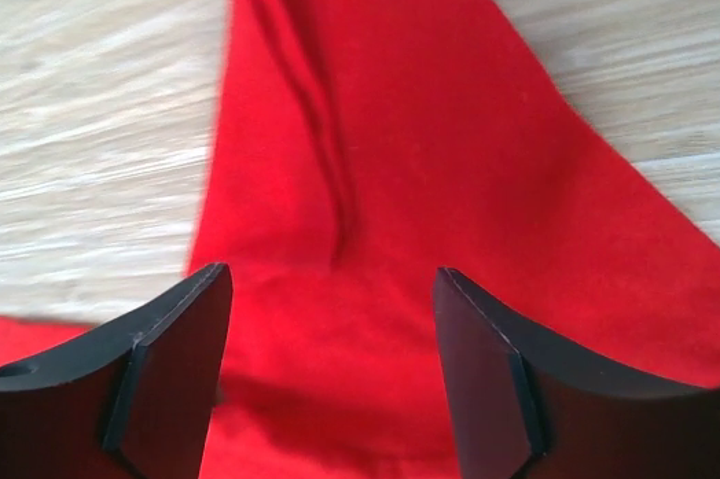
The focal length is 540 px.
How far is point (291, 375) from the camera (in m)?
0.21
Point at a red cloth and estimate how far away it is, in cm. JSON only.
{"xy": [399, 140], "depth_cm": 17.3}
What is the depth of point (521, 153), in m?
0.16
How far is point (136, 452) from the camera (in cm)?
8.1
